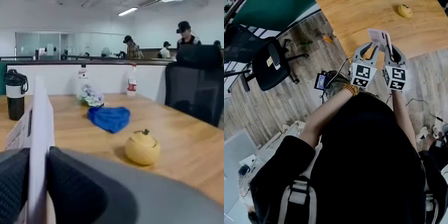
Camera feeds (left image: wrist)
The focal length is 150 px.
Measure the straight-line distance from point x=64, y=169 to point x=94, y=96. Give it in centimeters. 75.9
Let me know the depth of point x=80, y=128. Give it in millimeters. 600
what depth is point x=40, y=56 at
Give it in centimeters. 501.2
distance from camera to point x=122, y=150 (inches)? 20.1
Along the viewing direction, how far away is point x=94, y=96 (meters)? 0.836
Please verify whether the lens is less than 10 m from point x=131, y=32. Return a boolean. true
